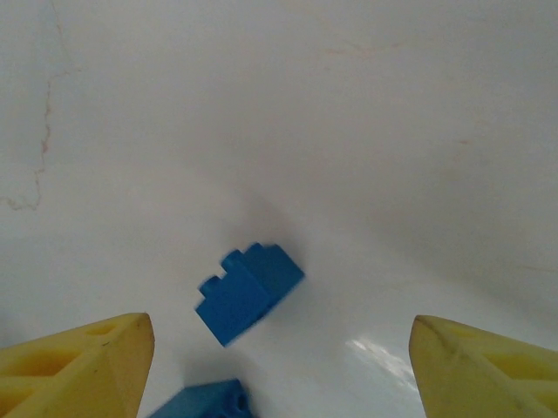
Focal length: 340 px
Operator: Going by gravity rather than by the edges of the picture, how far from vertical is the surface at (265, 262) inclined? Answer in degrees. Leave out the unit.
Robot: 2
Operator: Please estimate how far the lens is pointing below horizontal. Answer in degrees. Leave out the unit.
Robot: 64
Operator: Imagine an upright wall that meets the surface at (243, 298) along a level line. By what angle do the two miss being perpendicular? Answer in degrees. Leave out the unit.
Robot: 1
